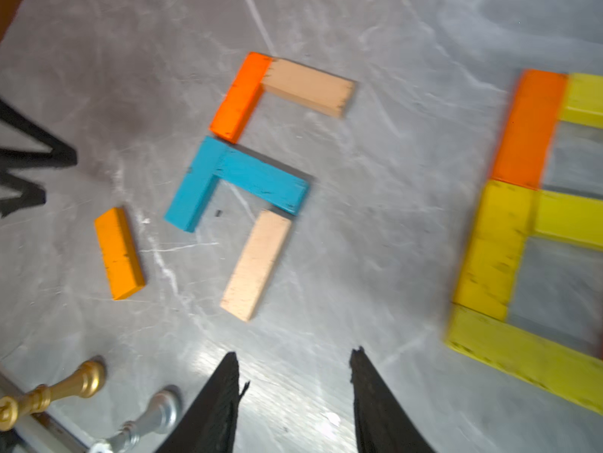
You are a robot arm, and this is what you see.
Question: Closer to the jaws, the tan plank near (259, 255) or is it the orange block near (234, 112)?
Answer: tan plank

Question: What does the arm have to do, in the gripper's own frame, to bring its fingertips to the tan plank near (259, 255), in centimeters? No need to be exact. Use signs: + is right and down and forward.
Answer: (-3, 4, 12)

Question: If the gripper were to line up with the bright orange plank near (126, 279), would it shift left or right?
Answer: left

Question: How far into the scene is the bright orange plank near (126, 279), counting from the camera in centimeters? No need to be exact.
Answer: 25

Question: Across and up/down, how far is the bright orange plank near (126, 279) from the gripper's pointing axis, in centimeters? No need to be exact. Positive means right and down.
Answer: (-17, 7)

